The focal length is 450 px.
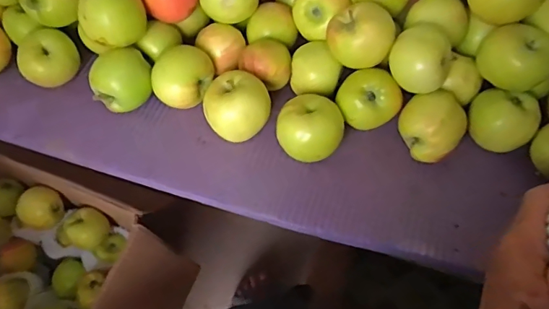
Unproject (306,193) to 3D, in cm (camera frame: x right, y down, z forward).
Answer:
(3.2, 3.9, 45.4)

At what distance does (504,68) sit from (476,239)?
0.16m

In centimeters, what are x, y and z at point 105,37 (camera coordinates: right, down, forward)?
(-17.2, -12.0, 45.8)

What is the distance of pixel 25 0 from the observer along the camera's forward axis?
483 mm

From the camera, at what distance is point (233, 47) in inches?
19.88

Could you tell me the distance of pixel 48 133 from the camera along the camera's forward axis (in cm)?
52.5

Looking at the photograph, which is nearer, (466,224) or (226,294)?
(466,224)

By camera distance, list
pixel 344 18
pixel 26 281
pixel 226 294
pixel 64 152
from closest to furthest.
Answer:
pixel 344 18, pixel 64 152, pixel 26 281, pixel 226 294

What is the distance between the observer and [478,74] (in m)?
0.46

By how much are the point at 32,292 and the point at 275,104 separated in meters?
0.49

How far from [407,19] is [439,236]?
0.23 m

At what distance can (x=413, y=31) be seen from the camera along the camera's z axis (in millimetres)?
432

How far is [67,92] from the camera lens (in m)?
0.53

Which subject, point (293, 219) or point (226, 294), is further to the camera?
point (226, 294)

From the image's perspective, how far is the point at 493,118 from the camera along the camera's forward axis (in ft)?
1.47

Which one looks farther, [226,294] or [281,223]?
[226,294]

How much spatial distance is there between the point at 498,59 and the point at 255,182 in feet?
0.86

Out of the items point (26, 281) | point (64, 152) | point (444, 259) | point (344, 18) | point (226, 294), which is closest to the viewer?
point (444, 259)

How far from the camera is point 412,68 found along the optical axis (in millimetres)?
428

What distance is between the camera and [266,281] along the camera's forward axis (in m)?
0.81

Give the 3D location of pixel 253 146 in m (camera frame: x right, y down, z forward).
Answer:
(-0.022, -0.009, 0.484)

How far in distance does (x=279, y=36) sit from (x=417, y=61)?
0.540 feet

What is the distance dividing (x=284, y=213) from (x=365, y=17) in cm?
20.4
